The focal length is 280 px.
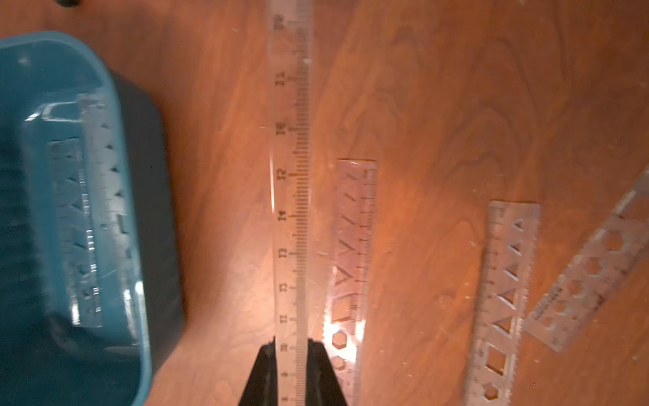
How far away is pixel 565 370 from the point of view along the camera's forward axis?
8.47 inches

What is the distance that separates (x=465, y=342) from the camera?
0.216 m

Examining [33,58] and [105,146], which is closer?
[33,58]

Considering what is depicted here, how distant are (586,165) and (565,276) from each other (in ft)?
0.235

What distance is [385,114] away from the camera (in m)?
0.205

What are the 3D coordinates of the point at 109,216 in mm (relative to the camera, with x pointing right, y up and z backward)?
(-184, -11, -218)

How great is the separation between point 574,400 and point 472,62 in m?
0.236

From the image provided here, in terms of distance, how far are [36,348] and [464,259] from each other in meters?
0.363

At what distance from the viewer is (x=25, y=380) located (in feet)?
0.646

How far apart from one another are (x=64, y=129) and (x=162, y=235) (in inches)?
5.01

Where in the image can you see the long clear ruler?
(291, 153)

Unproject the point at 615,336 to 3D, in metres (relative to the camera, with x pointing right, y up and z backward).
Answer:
(0.200, -0.086, -0.212)

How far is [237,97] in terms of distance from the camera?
208 mm

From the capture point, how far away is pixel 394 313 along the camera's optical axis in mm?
217

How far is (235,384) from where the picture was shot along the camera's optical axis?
22.9 centimetres

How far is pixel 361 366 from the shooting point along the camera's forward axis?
22.1cm

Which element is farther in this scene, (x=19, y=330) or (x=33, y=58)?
(x=19, y=330)
